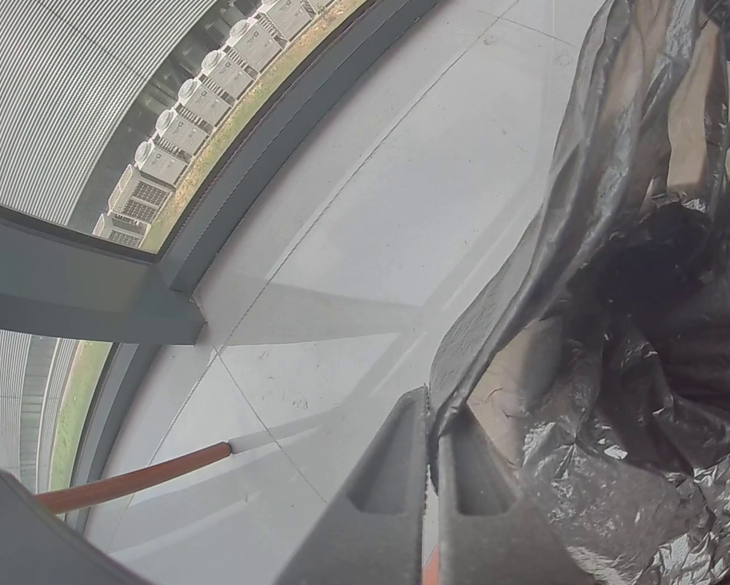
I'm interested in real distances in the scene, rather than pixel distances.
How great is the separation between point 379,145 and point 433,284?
9.36 inches

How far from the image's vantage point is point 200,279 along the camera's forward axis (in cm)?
59.3

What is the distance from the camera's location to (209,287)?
0.58 metres

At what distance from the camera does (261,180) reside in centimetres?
53.0

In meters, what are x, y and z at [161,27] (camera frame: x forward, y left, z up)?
(0.318, 0.320, 0.358)

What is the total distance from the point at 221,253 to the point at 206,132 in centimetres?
22.2

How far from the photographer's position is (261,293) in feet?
1.72

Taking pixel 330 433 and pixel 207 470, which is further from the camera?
pixel 207 470

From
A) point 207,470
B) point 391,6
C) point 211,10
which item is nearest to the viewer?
point 211,10

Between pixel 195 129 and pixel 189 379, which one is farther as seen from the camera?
pixel 189 379

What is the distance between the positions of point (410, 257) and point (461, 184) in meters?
0.12

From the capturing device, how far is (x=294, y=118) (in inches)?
18.89

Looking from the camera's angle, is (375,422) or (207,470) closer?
(375,422)

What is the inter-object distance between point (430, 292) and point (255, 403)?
34.1 centimetres

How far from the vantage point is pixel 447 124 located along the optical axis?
410 millimetres

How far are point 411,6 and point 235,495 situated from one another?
3.090 ft

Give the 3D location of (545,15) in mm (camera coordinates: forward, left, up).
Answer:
(347, -299, 471)

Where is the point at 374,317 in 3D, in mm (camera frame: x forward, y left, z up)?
(431, -13, -34)

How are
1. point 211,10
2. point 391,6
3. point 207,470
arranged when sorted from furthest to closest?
point 207,470 → point 391,6 → point 211,10

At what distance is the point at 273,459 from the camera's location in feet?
1.60

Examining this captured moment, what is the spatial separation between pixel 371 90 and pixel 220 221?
355 mm

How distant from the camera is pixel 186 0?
0.31m

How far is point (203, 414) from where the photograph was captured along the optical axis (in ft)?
1.85
